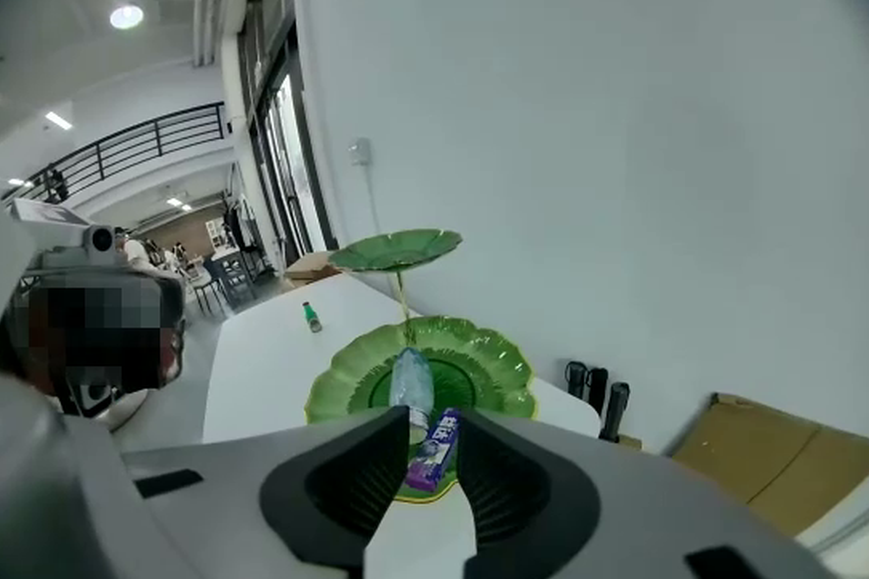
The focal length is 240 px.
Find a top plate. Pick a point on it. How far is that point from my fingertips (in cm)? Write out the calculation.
Where the fingertips would meet: at (421, 406), depth ≈ 10.7 cm
Top plate: at (400, 250), depth ≈ 35.3 cm
Forward = object depth − fingertip depth = 35.3 − 10.7 = 24.6 cm
Right of the fingertips ≈ -4.5 cm
Down from the fingertips ≈ -11.6 cm
Straight-line distance = √(forward² + right² + down²) = √(24.6² + (-4.5)² + (-11.6)²) = 27.6 cm
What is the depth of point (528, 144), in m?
0.418
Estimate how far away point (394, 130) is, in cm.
64.6
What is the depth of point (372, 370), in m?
0.248
